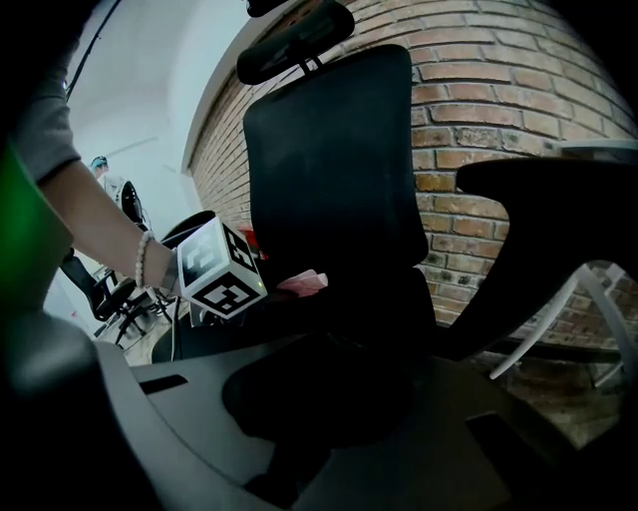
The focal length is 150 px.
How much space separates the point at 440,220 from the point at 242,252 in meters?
0.492

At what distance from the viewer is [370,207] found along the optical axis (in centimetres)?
29.9

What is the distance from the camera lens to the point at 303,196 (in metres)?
0.363

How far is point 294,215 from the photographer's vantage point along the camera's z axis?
0.387 metres

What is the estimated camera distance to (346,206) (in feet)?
1.062

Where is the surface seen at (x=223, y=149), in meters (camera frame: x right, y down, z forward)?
(-0.740, -0.779, 0.865)

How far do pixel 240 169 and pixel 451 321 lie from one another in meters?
1.402

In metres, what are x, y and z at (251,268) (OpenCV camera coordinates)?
(-0.079, 0.017, 0.157)

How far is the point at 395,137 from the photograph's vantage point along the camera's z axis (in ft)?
0.767

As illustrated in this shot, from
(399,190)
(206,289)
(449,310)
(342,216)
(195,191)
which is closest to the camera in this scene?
(206,289)

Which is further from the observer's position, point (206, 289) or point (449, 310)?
point (449, 310)

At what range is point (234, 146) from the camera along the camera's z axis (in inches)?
30.50

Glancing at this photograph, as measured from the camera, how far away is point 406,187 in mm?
247

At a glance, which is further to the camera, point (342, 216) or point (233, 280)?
point (342, 216)

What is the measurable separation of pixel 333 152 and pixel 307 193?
0.115 meters

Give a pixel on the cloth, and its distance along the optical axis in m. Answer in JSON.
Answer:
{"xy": [302, 283], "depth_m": 0.264}

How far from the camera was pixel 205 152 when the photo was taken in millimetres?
1060

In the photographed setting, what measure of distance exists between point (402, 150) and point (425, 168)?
16.9cm
